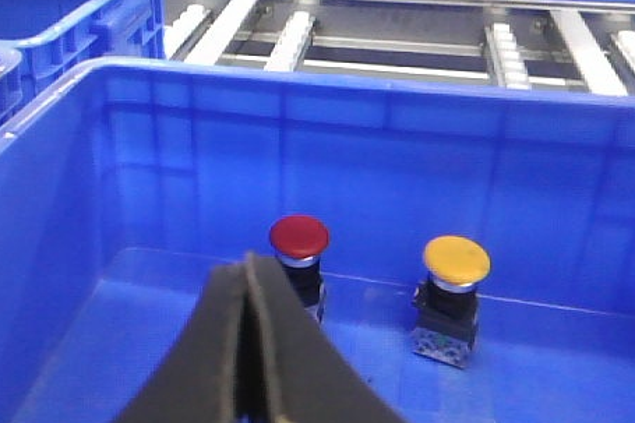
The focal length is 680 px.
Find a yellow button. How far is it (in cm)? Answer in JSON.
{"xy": [458, 260], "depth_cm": 40.1}
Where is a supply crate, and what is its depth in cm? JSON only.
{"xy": [16, 307], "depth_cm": 39.0}
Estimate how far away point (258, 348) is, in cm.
8.7
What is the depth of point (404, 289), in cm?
48.4
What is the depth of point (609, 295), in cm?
45.3
